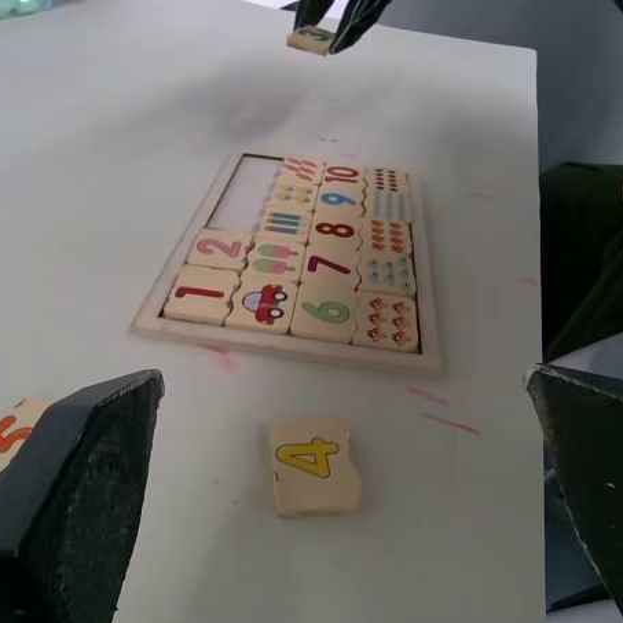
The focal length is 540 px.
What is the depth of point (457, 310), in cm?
26.5
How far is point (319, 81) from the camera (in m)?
0.527
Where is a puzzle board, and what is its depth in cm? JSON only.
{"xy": [283, 344], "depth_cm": 23.1}
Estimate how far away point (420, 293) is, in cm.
26.9
